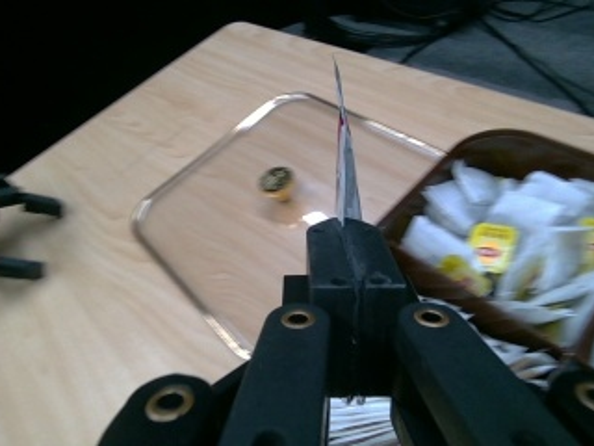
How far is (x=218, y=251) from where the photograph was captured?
369 millimetres

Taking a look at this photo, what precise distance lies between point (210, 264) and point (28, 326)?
180 millimetres

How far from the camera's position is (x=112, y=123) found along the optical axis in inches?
21.86

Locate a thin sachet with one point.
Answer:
(344,155)

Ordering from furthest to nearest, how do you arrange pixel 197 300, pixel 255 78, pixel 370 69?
pixel 255 78
pixel 370 69
pixel 197 300

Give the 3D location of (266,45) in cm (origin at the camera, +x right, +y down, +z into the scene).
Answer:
(-4.3, -25.3, 57.6)

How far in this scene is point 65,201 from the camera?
1.558 ft

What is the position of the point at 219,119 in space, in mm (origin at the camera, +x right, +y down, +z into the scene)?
(-93, -126, 494)

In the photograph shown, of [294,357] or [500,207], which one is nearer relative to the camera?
[294,357]

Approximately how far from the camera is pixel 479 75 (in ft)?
4.39

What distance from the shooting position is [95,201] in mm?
461

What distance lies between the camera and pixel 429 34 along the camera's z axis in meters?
1.55

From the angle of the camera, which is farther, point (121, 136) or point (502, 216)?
point (121, 136)

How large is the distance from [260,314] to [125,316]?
126mm

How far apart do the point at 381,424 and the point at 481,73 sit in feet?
4.64

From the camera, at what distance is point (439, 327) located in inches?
2.66

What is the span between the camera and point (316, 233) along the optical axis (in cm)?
11.2

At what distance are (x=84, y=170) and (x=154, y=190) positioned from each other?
13.1 centimetres
